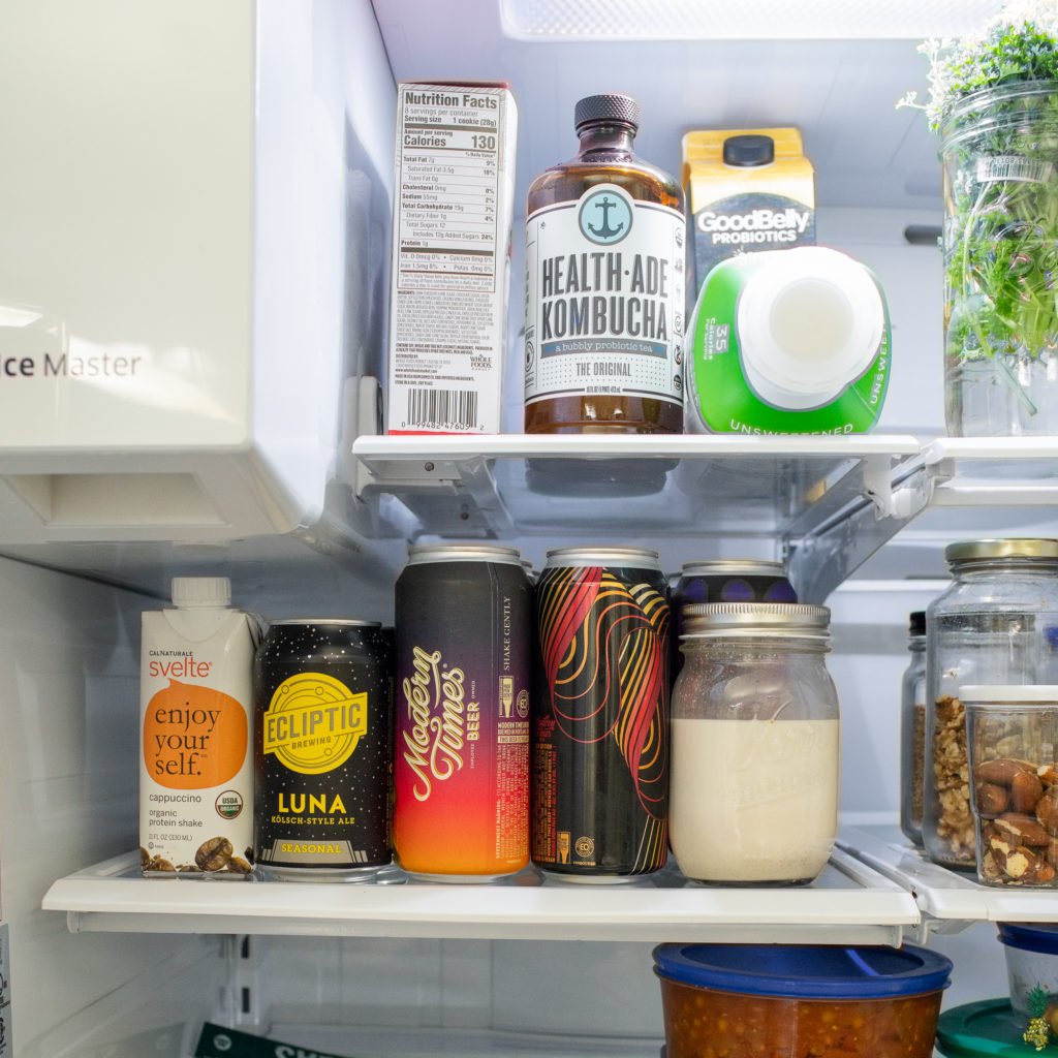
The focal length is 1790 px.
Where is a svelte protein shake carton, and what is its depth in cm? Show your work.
Pixel: (196, 734)
Edge pixels: (194, 875), (199, 577)
Apparent size = √((199 - 194)² + (875 - 577)²) = 298 px
True size ≈ 14.2 cm
Depth = focal length · true size / apparent size = 1790 · 14.2 / 298 = 85.3 cm
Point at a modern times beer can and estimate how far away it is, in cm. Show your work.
Pixel: (464, 712)
Edge pixels: (460, 880), (464, 543)
Apparent size = √((464 - 460)² + (880 - 543)²) = 337 px
True size ≈ 15.7 cm
Depth = focal length · true size / apparent size = 1790 · 15.7 / 337 = 83.4 cm
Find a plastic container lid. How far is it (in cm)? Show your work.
Pixel: (804, 969)
Edge pixels: (654, 965), (951, 975)
Apparent size = √((951 - 654)² + (975 - 965)²) = 297 px
True size ≈ 14.1 cm
Depth = focal length · true size / apparent size = 1790 · 14.1 / 297 = 85.0 cm
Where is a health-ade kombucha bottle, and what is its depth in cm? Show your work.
Pixel: (604, 284)
Edge pixels: (601, 431), (611, 94)
Apparent size = √((611 - 601)² + (431 - 94)²) = 337 px
True size ≈ 16.4 cm
Depth = focal length · true size / apparent size = 1790 · 16.4 / 337 = 87.1 cm
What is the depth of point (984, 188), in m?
0.863
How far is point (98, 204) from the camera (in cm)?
73.0
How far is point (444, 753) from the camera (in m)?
0.833
